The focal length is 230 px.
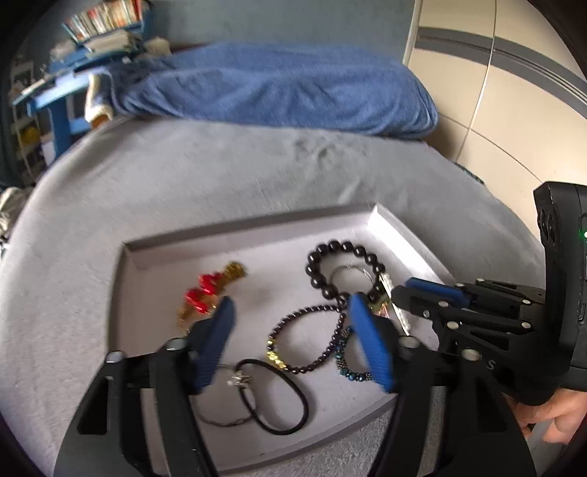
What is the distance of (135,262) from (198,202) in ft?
0.42

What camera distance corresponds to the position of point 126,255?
0.533 feet

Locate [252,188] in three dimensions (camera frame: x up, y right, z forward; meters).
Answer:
(0.080, -0.060, 0.322)

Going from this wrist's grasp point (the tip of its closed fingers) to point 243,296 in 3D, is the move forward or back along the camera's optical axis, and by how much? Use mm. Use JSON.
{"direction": "forward", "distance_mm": 57}

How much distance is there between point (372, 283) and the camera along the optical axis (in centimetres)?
21.7

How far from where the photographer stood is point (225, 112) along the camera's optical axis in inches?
24.47

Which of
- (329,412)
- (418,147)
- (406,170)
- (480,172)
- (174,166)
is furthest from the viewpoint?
(480,172)

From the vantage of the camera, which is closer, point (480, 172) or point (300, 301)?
point (300, 301)

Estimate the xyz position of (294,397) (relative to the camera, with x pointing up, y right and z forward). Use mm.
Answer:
(-108, 0, 130)

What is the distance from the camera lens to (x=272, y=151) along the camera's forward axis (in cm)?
43.9

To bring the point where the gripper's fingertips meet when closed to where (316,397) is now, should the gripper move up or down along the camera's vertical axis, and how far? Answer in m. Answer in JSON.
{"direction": "down", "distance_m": 0.075}

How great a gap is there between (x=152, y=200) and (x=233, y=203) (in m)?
0.12

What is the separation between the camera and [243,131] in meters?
0.55

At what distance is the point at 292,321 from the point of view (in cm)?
17.7

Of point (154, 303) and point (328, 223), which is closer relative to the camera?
point (154, 303)

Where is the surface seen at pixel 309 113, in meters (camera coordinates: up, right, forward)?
(0.441, 0.052, 0.681)

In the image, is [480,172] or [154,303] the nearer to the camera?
[154,303]

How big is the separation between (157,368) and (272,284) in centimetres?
14.6

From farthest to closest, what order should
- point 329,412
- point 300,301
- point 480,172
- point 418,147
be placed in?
point 480,172 > point 418,147 > point 300,301 > point 329,412

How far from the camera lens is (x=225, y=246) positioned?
0.21 meters

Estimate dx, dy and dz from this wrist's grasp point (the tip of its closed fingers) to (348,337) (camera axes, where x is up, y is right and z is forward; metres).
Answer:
(-0.042, 0.044, 0.038)

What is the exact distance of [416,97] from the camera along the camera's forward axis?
681 millimetres

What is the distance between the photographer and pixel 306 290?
0.20 m

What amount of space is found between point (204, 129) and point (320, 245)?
0.51 meters

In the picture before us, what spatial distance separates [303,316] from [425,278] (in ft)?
0.47

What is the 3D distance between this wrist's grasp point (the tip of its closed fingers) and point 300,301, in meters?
0.06

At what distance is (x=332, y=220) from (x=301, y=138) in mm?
392
